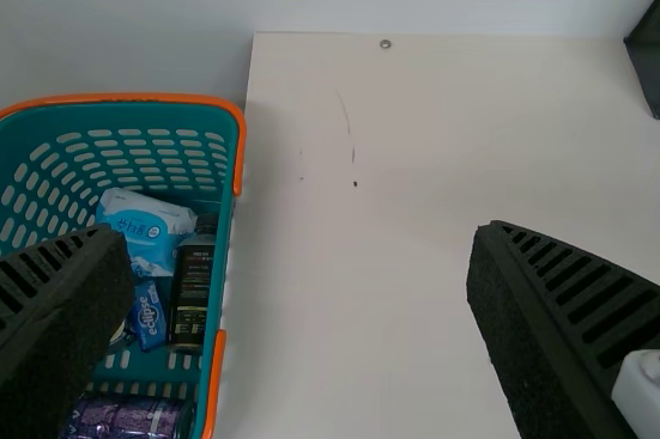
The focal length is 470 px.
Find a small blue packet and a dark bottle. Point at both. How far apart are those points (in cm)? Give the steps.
Small blue packet: at (147, 315), depth ≈ 55.3 cm
Dark bottle: at (191, 291), depth ≈ 52.2 cm
Difference across the image ≈ 7.1 cm
Depth difference = 55.3 − 52.2 = 3.1 cm
Distance = √(difference across the image² + depth difference²) = √(7.1² + 3.1²) = 7.7 cm
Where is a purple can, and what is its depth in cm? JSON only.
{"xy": [106, 424], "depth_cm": 47.0}
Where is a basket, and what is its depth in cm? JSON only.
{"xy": [38, 163], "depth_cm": 52.3}
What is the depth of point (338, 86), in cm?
56.7
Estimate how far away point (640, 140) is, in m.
0.526
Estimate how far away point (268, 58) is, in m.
0.590
